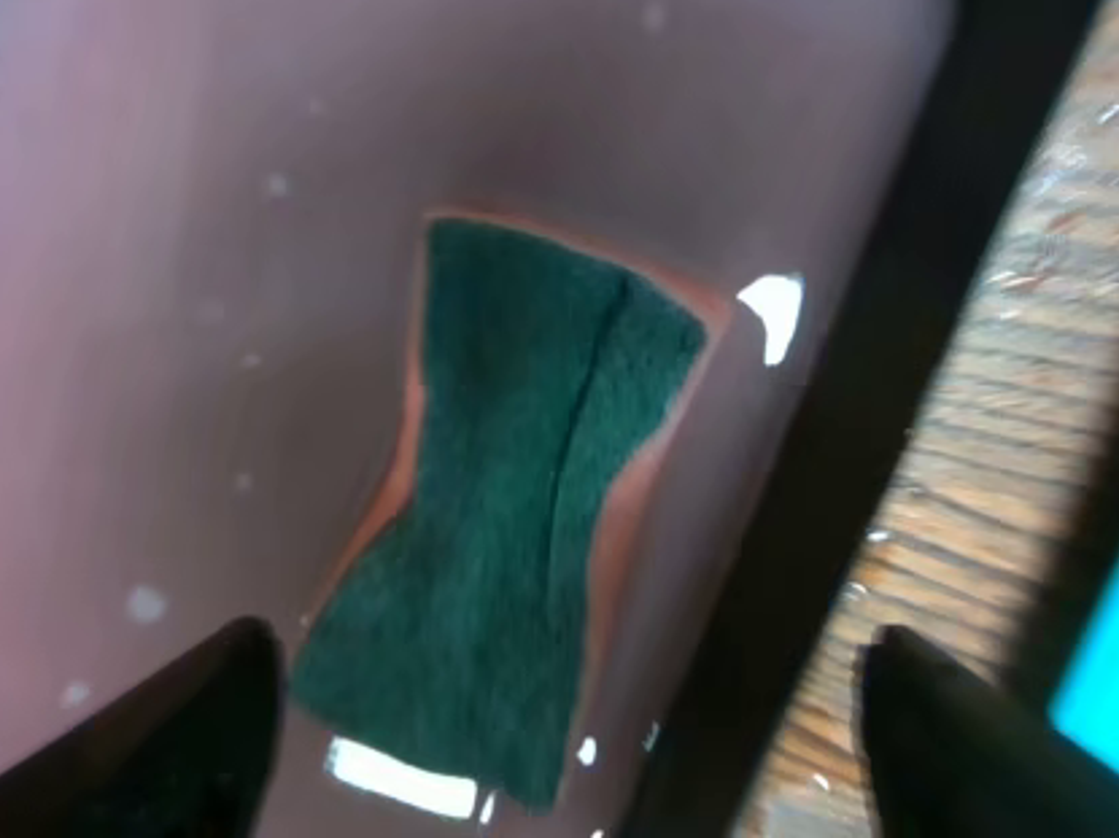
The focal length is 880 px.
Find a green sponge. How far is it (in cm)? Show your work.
Position in the image: (559, 348)
Edges: (409, 761), (576, 255)
Size in pixels = √((576 - 409)² + (761 - 255)²) = 533 px
True size ≈ 8.8 cm
Depth = focal length × true size / size in pixels = 880 × 8.8 / 533 = 14.5 cm
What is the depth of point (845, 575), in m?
0.12
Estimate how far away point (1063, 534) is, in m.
0.16
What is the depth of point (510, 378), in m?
0.14
